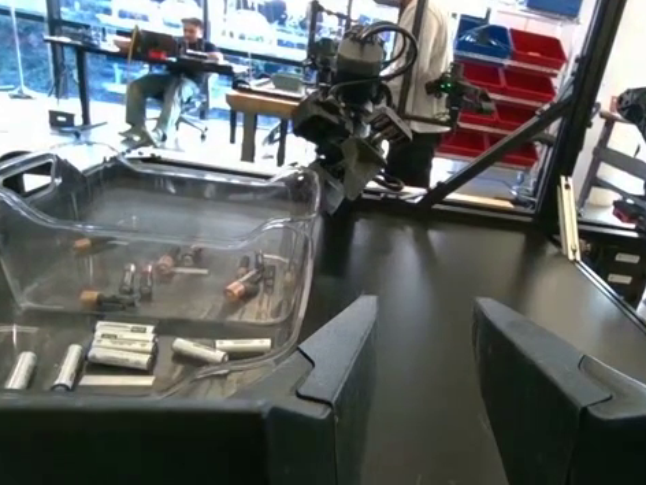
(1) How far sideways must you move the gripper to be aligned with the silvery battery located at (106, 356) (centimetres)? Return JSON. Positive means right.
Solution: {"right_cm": -18.8}
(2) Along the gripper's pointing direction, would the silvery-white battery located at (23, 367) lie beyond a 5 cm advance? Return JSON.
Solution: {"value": true}
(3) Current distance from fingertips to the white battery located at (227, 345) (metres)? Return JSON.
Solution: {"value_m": 0.236}
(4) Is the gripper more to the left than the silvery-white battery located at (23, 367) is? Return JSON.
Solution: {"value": false}
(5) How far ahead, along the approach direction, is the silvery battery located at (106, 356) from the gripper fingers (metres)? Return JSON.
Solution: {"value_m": 0.140}
